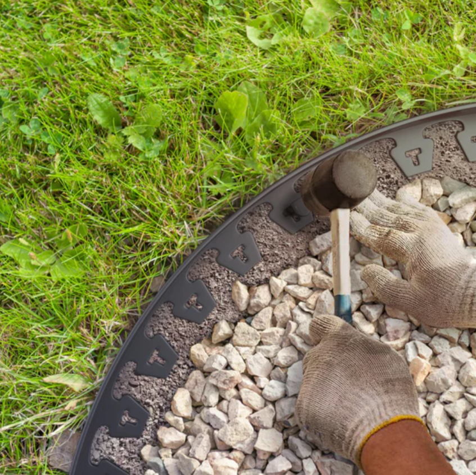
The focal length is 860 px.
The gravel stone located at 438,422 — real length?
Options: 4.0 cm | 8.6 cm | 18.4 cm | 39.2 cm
4.0 cm
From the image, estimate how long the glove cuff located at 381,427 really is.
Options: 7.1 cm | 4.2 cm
7.1 cm
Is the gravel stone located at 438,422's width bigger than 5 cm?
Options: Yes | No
No
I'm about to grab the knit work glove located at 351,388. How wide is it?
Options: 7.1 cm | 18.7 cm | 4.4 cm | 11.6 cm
11.6 cm
